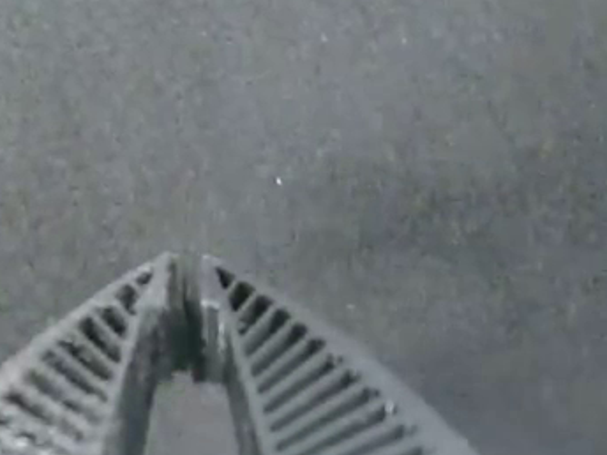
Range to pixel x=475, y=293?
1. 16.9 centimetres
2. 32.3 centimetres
1
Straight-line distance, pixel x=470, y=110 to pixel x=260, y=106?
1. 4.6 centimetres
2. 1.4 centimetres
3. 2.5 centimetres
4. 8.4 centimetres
1
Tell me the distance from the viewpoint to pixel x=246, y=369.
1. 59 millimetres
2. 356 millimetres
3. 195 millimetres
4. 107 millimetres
4
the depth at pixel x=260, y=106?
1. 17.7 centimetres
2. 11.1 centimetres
1
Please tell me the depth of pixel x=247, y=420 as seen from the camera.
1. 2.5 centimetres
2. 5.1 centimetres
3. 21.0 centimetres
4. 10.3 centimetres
4
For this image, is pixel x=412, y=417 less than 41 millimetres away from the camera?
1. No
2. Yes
1
